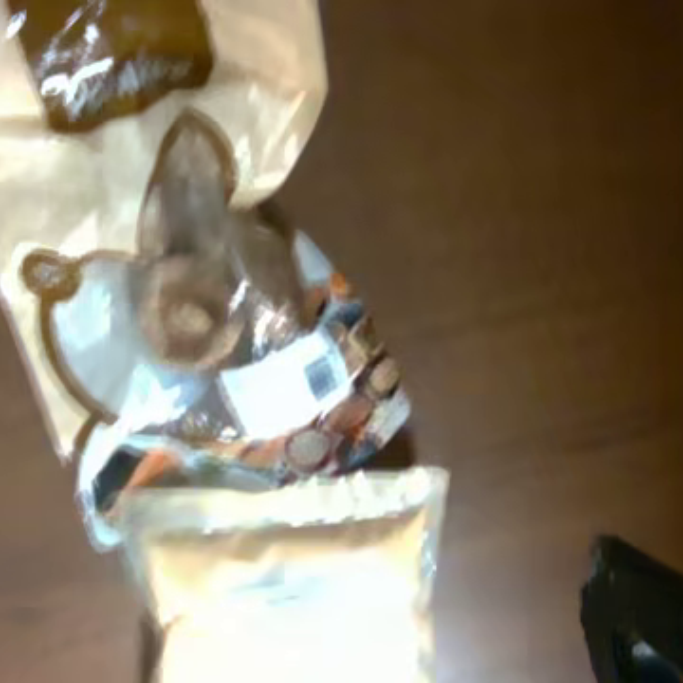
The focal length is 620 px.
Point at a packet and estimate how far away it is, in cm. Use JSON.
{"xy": [281, 575], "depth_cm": 27.3}
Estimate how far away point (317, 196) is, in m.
0.282
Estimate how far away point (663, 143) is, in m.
0.329
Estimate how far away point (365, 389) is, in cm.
26.3
